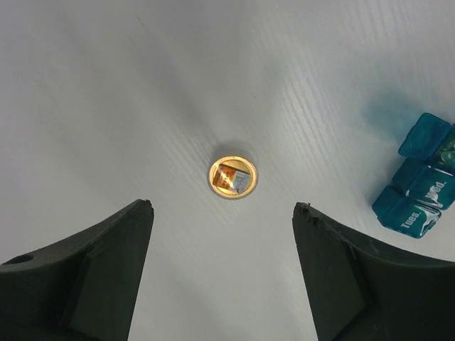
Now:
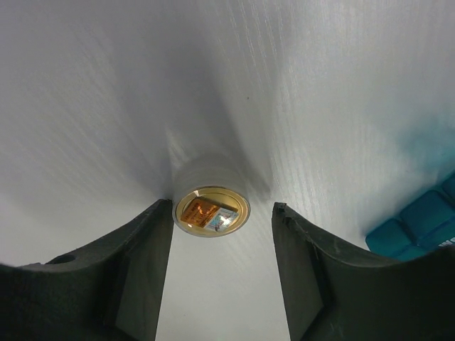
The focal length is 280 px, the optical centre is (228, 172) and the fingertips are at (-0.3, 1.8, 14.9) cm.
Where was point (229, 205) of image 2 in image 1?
[243, 168]
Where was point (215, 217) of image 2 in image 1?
[235, 179]
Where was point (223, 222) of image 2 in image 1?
[241, 184]
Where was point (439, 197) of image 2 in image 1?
[416, 159]
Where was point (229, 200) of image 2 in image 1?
[243, 165]
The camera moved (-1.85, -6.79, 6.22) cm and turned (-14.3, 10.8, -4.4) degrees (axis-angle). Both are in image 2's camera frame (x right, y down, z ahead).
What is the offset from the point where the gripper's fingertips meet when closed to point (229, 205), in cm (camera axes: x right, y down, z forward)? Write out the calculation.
Match in image 1: (243, 168)
Lens distortion: small
Corrected for the turn = (243, 168) rotated by (14.3, -10.8, 4.4) degrees = (192, 95)
Parallax in y = 95 − 205 = -110 px
Pixels from centre = 95 − 172 = -77 px
Depth = (focal length × move down − pixels from centre × move ahead) / parallax = (280 × (-6.79) − (-77) × 6.22) / (-110) = (-1901.2 − (-478.94)) / (-110) = -1422.26 / (-110) = 12.9 cm
Right of the camera = (x − centre x) × depth / focal length = (229 − 228) × 12.9 / 280 = 0.0 cm
Down from the camera = (y − centre y) × depth / focal length = (205 − 172) × 12.9 / 280 = 1.5 cm
Offset = (right, down, depth) − fingertips = (0.0, 1.5, 12.9) − (-0.3, 1.8, 14.9) = (0.3, -0.3, -2.0) cm
Between the fingers? maybe
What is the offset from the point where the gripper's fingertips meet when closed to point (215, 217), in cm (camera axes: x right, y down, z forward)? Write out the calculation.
Match in image 1: (235, 179)
Lens distortion: small
Corrected for the turn = (235, 179) rotated by (14.3, -10.8, 4.4) degrees = (183, 106)
Parallax in y = 106 − 217 = -111 px
Pixels from centre = 106 − 172 = -66 px
Depth = (focal length × move down − pixels from centre × move ahead) / parallax = (280 × (-6.79) − (-66) × 6.22) / (-111) = (-1901.2 − (-410.52)) / (-111) = -1490.68 / (-111) = 13.4 cm
Right of the camera = (x − centre x) × depth / focal length = (215 − 228) × 13.4 / 280 = -0.6 cm
Down from the camera = (y − centre y) × depth / focal length = (217 − 172) × 13.4 / 280 = 2.2 cm
Offset = (right, down, depth) − fingertips = (-0.6, 2.2, 13.4) − (-0.3, 1.8, 14.9) = (-0.3, 0.4, -1.5) cm
Between the fingers? yes
